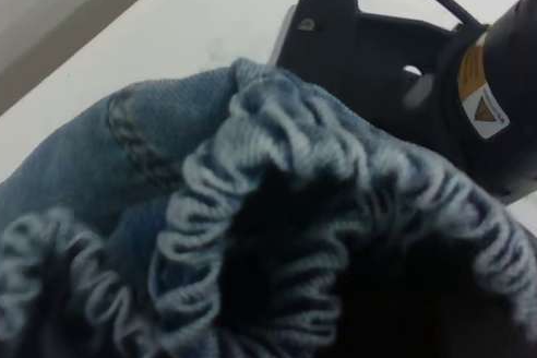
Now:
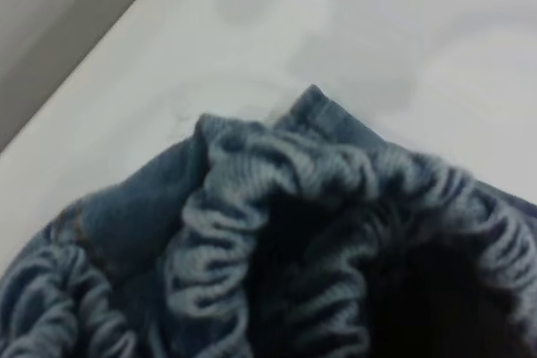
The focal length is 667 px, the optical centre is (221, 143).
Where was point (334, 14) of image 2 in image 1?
out of view
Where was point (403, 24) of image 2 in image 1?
out of view
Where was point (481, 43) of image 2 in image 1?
[498, 4]
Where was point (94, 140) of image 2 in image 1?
[213, 11]
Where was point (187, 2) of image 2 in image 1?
out of view
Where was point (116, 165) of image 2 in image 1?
[227, 34]
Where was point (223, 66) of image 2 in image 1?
out of view
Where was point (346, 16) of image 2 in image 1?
out of view
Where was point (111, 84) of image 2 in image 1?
out of view
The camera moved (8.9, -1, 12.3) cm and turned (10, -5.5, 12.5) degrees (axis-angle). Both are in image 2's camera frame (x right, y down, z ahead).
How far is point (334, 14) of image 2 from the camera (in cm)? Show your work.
Same point in image 1: out of view, so can't triangulate
Estimated depth ≈ 35.5 cm
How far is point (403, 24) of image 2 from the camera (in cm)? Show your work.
Same point in image 1: out of view, so can't triangulate
Estimated depth ≈ 34.6 cm
